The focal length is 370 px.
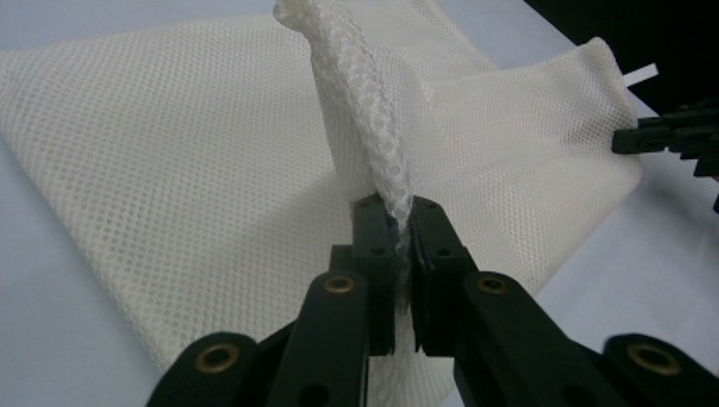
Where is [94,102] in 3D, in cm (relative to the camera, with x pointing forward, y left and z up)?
(21.7, 15.8, 6.0)

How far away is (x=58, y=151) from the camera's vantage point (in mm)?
196

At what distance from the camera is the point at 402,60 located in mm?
333

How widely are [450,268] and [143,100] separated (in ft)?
0.755

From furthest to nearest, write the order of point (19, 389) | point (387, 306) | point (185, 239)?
point (185, 239) > point (19, 389) > point (387, 306)

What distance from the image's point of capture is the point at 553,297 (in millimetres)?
268

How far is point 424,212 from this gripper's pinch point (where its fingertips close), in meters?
0.014

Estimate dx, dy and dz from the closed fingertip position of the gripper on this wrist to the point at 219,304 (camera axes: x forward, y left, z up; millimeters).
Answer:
(72, 80, -43)

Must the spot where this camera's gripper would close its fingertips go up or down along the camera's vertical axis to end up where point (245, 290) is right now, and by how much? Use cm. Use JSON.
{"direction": "down", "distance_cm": 3.8}

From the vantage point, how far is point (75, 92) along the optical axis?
0.215 metres

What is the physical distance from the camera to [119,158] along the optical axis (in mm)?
206

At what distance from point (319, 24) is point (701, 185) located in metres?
0.525

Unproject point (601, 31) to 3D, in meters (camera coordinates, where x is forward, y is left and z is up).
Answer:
(0.520, -0.344, 0.246)

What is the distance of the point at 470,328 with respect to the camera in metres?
0.069

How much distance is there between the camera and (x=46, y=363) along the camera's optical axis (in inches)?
6.01

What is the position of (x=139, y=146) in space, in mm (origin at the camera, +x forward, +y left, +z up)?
(213, 128, 33)

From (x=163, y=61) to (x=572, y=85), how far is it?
0.347m

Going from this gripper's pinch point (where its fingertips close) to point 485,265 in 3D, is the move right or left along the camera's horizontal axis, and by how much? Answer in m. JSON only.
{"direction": "right", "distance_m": 0.076}

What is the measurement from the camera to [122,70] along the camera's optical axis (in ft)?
0.768

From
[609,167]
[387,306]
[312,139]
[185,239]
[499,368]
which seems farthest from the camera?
[609,167]

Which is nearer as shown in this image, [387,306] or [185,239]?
[387,306]

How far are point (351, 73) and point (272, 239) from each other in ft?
0.423

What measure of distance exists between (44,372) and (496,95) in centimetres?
36.0

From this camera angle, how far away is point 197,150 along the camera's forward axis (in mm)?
225

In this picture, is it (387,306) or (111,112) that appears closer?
(387,306)

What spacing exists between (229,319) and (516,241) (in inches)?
7.92

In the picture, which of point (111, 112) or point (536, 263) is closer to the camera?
point (111, 112)
